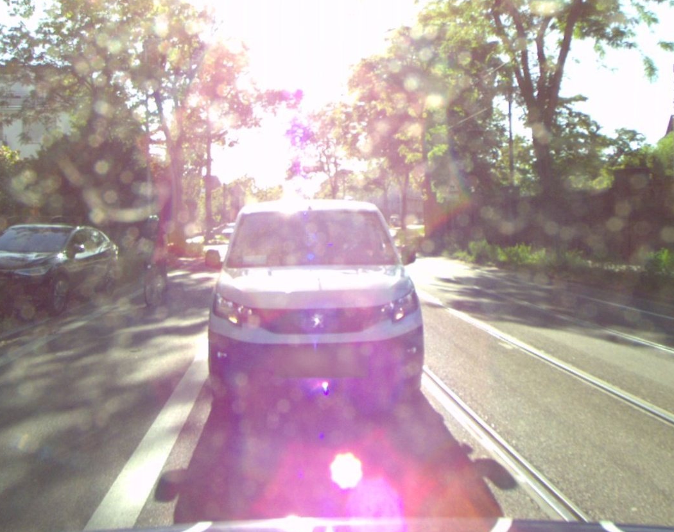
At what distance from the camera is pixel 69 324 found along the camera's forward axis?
1021 cm

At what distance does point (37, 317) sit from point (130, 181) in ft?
69.8

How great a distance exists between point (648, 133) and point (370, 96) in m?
63.0

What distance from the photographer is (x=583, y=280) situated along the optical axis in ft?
46.0

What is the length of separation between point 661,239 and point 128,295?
14185mm

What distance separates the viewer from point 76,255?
1078cm

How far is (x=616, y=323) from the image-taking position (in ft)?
31.5

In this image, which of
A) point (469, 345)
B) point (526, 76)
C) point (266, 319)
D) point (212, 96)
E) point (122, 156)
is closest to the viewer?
point (266, 319)

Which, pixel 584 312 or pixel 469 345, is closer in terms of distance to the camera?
pixel 469 345

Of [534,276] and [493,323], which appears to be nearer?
[493,323]

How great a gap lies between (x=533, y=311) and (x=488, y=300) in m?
1.44

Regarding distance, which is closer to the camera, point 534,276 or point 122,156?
point 534,276

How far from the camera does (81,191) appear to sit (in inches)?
1043

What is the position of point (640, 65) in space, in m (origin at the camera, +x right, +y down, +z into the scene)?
(9.00, -6.03, 17.59)

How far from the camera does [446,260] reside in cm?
2329

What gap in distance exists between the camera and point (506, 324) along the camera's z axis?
31.1 ft

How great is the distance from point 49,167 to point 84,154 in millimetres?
1634

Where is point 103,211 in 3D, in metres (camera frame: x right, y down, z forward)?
(-11.06, -2.58, 26.80)

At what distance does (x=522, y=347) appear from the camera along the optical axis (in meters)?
7.72

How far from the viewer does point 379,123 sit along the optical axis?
42911mm

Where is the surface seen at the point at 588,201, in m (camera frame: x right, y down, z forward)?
(8.44, -2.24, 20.15)

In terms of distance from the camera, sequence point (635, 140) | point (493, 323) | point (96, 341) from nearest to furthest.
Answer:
1. point (96, 341)
2. point (493, 323)
3. point (635, 140)

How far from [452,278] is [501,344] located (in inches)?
333
